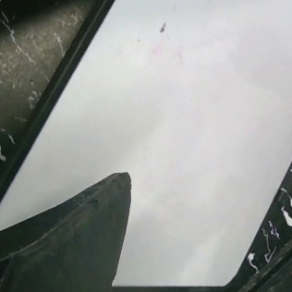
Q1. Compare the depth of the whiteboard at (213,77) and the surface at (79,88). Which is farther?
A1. The whiteboard at (213,77).

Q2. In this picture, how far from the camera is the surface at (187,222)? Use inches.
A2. Roughly 11.8 in.

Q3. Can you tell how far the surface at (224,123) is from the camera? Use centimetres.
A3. Roughly 28.3 cm.

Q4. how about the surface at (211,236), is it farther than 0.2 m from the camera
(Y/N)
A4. Y.

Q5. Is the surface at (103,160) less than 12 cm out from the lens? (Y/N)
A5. N.

